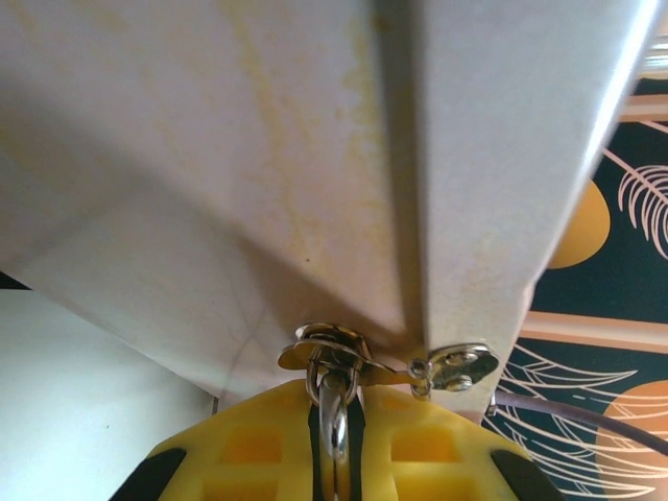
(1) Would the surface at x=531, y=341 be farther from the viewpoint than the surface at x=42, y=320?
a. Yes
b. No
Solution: a. Yes
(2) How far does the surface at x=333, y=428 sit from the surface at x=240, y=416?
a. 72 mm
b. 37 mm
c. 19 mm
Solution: c. 19 mm
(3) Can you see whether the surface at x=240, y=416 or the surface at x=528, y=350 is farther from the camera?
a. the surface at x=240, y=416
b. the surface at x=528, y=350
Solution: b. the surface at x=528, y=350
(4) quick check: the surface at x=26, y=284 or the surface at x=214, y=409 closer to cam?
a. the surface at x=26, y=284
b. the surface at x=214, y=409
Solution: a. the surface at x=26, y=284
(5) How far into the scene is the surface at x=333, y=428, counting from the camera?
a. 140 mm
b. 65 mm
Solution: b. 65 mm
